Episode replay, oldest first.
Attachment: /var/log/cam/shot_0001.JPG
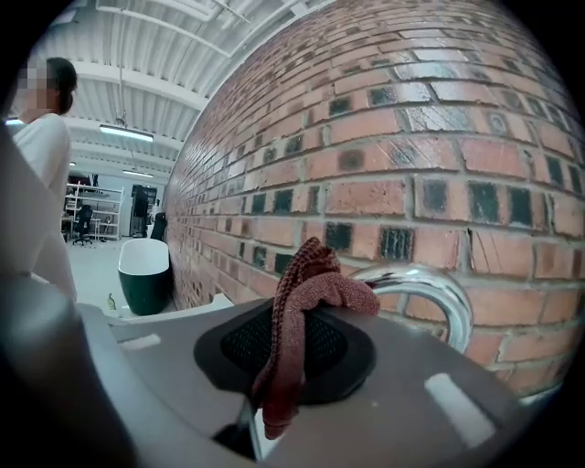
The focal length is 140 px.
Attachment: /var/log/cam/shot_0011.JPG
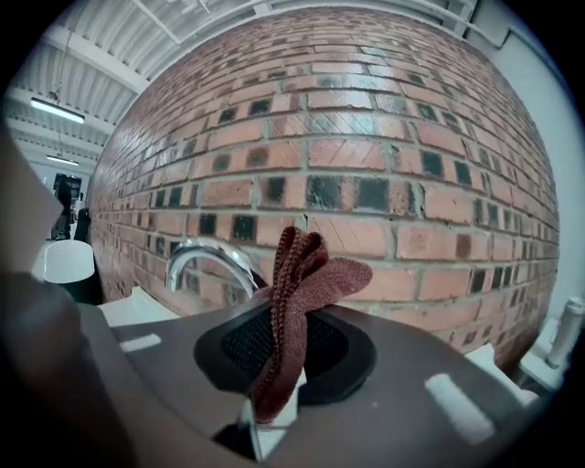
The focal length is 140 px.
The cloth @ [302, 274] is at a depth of 90 millimetres.
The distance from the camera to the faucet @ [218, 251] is 119 millimetres.
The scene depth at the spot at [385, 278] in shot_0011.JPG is 164 millimetres.
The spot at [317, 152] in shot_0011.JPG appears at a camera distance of 187 millimetres.
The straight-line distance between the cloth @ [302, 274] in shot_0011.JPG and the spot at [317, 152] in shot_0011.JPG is 179 millimetres.
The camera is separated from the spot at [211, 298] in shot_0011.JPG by 226 millimetres.
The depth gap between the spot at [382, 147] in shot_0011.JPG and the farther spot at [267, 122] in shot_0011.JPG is 42 millimetres.
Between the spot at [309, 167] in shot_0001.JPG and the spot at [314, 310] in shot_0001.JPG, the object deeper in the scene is the spot at [309, 167] in shot_0001.JPG.
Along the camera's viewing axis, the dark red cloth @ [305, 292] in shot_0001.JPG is 83 millimetres out.
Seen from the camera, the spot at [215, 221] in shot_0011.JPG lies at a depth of 225 millimetres.
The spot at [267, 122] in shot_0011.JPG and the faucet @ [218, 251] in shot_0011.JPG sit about 234 millimetres from each other.
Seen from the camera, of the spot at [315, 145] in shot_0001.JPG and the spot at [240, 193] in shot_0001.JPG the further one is the spot at [240, 193] in shot_0001.JPG.
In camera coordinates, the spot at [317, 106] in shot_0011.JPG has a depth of 188 millimetres.
